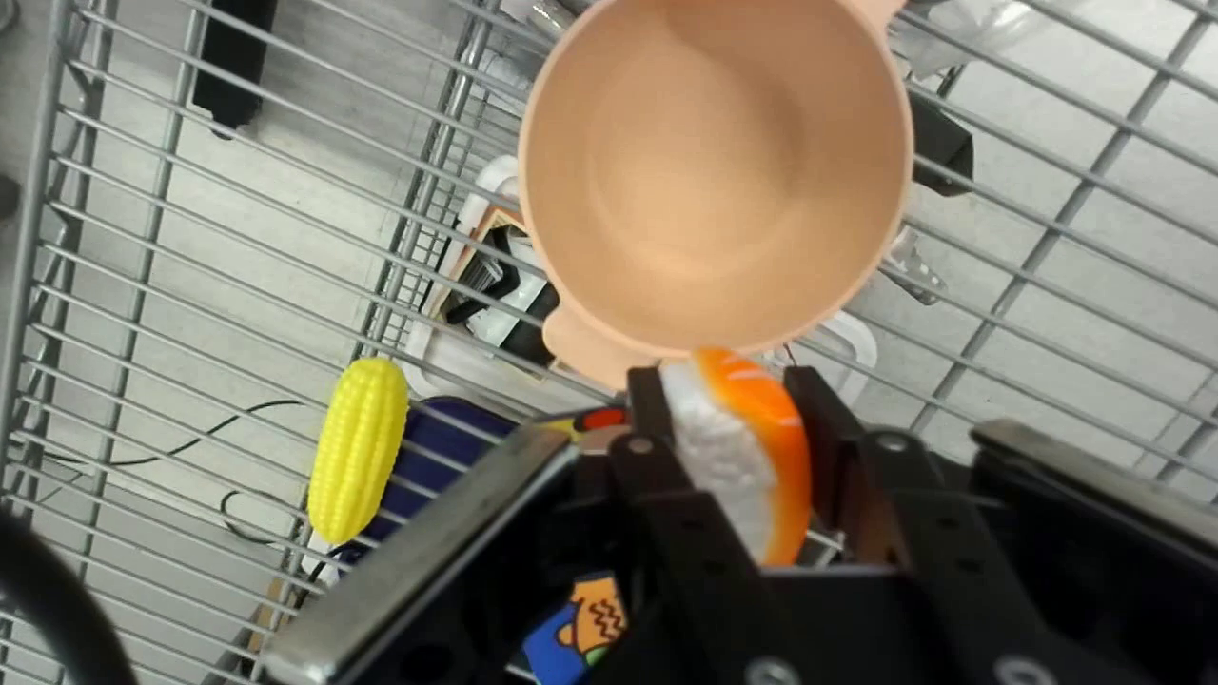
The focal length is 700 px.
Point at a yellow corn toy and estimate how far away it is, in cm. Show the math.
Location: (365, 417)
Endpoints: (319, 439), (394, 462)
Span in the image = sqrt((394 - 319)^2 + (462 - 439)^2) = 78 px
Real span: about 3.1 cm
Depth = focal length * real span / span in the image = 700 * 3.1 / 78 = 27.8 cm
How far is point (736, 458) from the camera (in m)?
0.126
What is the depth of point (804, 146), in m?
0.250
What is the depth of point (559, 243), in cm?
23.4
